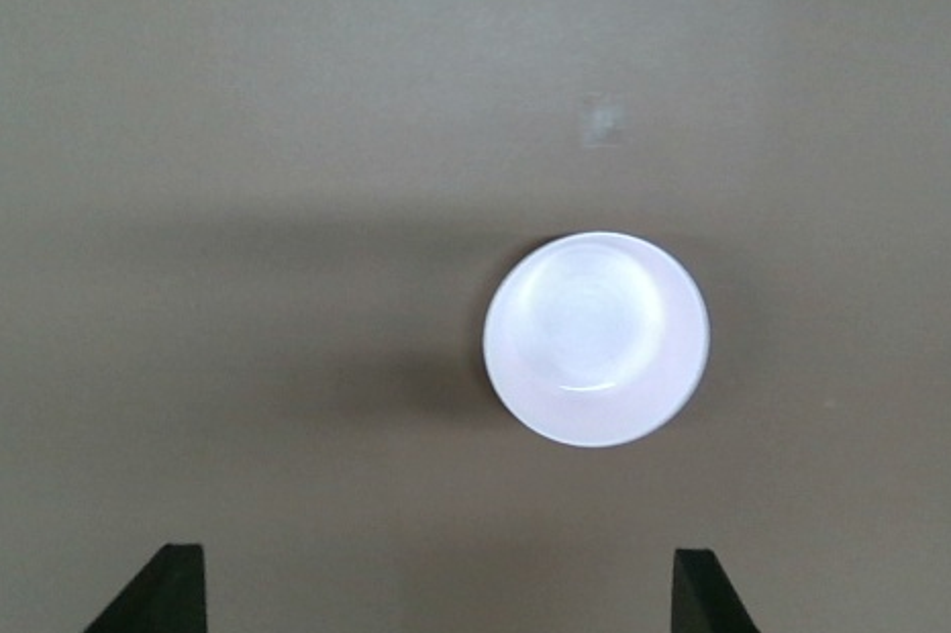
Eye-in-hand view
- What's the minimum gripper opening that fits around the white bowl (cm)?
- Approx. 12.7cm.
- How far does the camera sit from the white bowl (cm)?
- Approx. 46.6cm.
